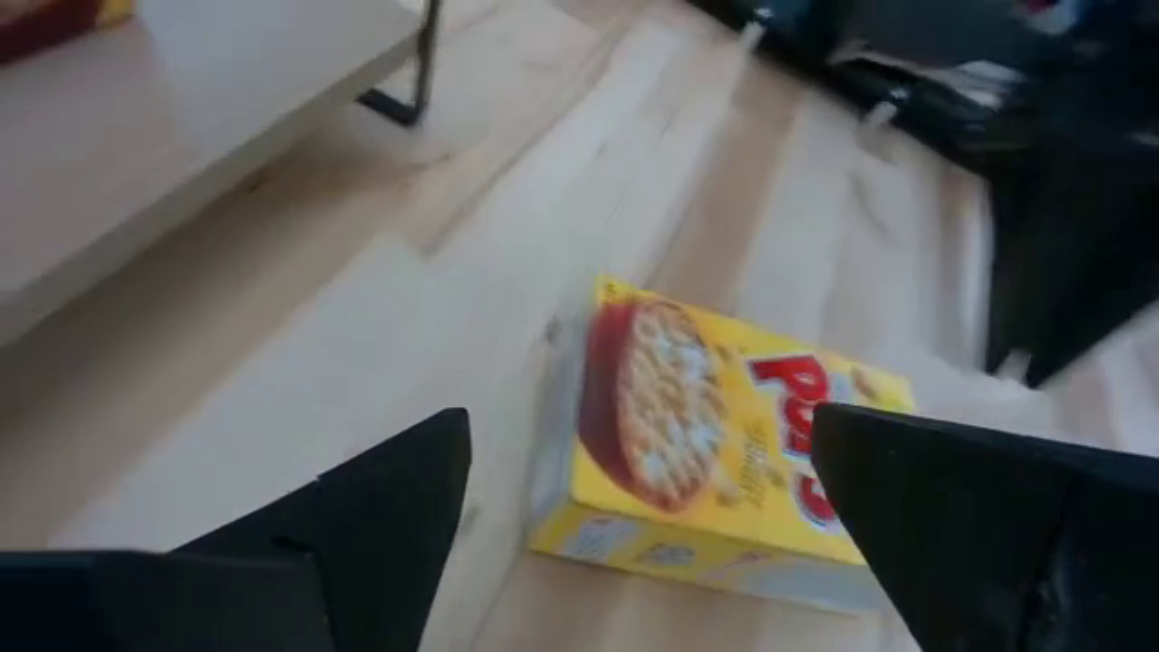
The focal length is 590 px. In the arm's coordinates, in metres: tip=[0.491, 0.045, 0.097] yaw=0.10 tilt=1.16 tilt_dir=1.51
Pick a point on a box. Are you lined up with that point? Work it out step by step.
Box: at (46, 33)
Spot straight below the gripper: (525, 585)
Gap right in the image ≈ -0.152 m
Gap up in the image ≈ 0.096 m
Image right, in the arm's axes = (cos(yaw), sin(yaw)) = (cos(0.10), sin(0.10)) = (0.995, 0.100)
Image up, in the arm's axes = (-sin(yaw), cos(yaw)) = (-0.100, 0.995)
Move = gap right · image right + gap up · image up = -0.152 · (0.995, 0.100) + 0.096 · (-0.100, 0.995) = (-0.161, 0.080) m
New position = tip + move = (0.491, 0.045) + (-0.161, 0.080) = (0.330, 0.125) m
Distance to move = √((-0.161)² + 0.080²) = 0.180 m
Lined up (within 0.02 m)? 0.180 ≥ 0.02, so no
